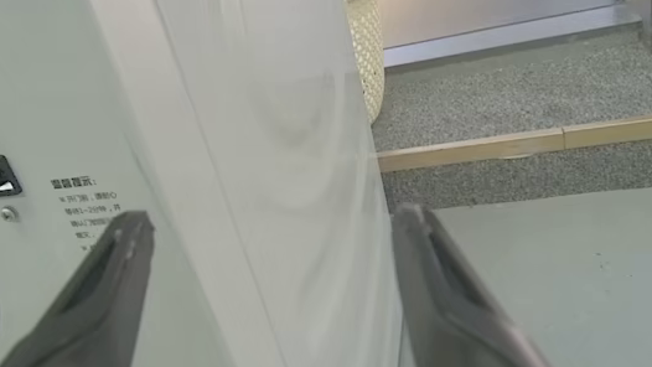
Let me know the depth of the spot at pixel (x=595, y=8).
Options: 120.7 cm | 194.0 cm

120.7 cm

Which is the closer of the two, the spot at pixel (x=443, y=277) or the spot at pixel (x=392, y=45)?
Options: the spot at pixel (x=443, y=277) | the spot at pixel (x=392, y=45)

the spot at pixel (x=443, y=277)

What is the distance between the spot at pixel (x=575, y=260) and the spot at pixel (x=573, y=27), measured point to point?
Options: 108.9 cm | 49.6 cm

49.6 cm

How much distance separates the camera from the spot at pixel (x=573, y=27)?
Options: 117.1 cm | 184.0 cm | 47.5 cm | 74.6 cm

117.1 cm

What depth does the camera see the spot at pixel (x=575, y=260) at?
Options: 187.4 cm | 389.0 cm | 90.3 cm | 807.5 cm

90.3 cm

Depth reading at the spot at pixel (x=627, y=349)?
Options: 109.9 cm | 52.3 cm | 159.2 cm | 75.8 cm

75.8 cm

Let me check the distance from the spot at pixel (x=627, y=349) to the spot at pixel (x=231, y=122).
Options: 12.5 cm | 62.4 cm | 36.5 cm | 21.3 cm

62.4 cm

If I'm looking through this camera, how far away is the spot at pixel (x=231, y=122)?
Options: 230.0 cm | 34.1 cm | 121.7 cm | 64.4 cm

34.1 cm

